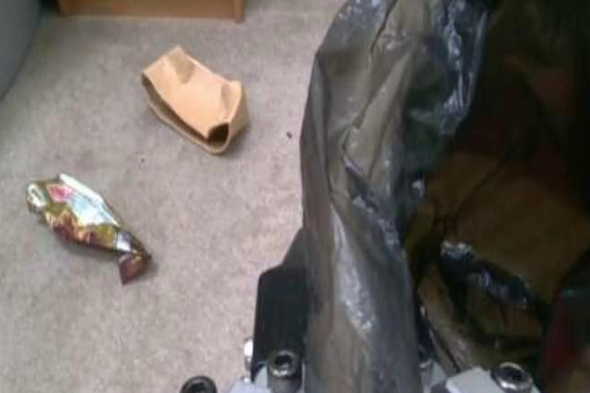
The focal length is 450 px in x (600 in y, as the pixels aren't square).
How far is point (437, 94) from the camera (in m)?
0.11
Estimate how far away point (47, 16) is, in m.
0.98
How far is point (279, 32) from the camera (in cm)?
96.3
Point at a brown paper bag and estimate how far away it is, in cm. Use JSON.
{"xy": [203, 103], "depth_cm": 69.5}
